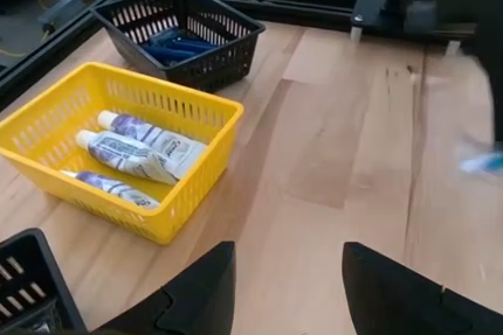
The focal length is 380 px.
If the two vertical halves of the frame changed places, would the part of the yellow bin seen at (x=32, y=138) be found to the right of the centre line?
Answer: yes
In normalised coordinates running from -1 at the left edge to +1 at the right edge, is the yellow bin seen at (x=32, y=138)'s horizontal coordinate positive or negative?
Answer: negative
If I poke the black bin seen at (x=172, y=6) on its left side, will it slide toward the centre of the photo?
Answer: yes
